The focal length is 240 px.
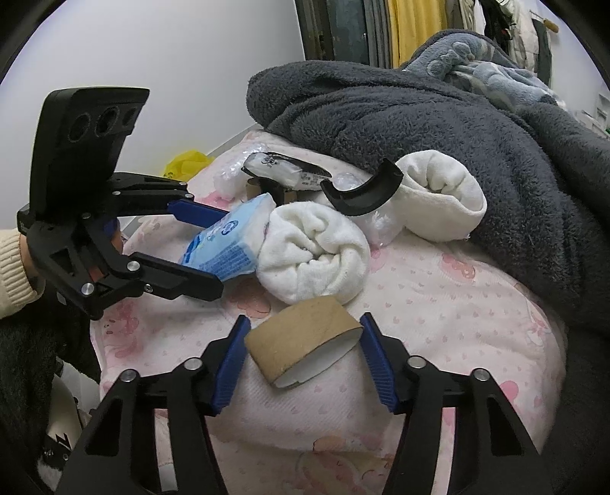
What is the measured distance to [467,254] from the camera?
146 millimetres

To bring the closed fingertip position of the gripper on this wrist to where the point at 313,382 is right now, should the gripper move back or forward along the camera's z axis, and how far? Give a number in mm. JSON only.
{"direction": "back", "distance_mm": 22}

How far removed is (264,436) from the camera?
0.089m

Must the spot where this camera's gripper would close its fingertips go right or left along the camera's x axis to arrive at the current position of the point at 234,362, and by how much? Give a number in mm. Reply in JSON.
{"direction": "left", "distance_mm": 30}

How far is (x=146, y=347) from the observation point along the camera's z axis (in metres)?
0.124

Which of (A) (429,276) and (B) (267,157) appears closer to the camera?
(A) (429,276)

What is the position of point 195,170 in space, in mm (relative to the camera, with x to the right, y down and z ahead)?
(-548, -433, 1028)

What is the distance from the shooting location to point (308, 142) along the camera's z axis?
0.275 m

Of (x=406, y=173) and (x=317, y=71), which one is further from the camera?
(x=317, y=71)

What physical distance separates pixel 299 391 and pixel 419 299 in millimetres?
87

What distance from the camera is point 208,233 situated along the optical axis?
0.442 feet

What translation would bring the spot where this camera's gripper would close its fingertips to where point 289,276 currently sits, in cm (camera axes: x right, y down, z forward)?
(-0.9, -2.7, -1.0)

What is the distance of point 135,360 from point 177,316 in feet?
0.152

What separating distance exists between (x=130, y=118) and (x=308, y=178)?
147mm

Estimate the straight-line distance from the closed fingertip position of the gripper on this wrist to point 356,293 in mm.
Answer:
33

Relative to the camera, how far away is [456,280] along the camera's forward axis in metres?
0.132

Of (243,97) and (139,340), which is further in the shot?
(243,97)

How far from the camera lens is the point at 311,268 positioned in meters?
0.119

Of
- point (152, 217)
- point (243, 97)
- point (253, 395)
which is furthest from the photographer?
point (243, 97)

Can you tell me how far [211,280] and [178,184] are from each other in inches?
4.44

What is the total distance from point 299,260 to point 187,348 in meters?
0.088

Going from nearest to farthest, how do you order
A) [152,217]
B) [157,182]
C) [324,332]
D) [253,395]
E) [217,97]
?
1. [324,332]
2. [253,395]
3. [157,182]
4. [152,217]
5. [217,97]

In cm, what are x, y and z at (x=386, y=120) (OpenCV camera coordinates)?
(8.1, -13.3, 19.1)

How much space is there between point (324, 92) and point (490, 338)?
33.2 centimetres

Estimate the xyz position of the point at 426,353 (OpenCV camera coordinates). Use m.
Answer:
(0.067, 0.053, 0.108)

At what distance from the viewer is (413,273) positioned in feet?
0.467

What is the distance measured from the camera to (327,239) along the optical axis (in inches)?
4.90
